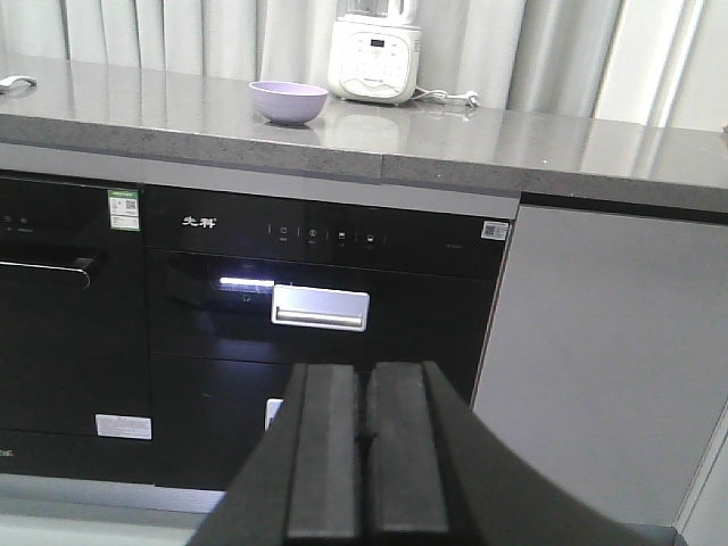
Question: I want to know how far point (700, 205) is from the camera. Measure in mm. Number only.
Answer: 900

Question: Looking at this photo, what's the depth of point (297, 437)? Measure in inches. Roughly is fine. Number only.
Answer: 3

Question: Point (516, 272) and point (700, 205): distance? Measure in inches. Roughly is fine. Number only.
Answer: 12

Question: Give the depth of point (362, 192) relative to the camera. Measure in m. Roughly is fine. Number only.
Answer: 0.90

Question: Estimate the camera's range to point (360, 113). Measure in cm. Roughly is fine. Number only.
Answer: 118

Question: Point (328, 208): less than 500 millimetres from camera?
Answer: no

